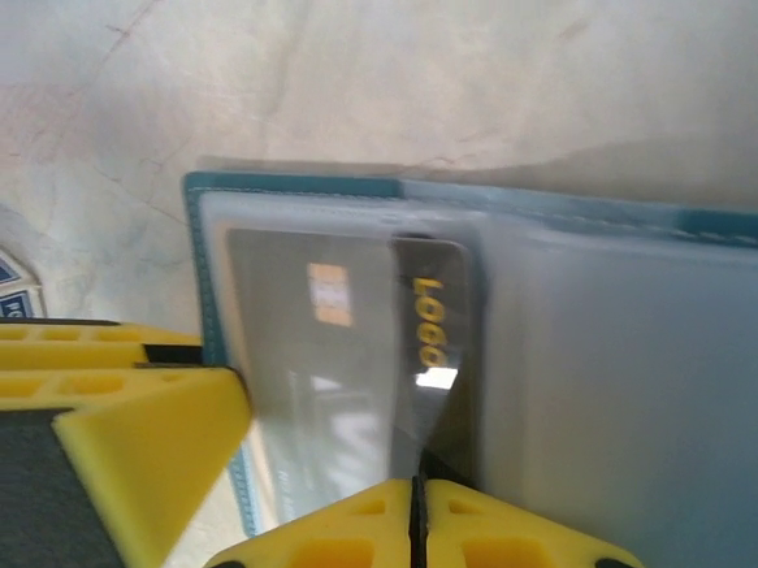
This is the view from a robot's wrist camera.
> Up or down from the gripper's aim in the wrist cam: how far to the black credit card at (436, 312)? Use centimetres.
Up: 3.7 cm.
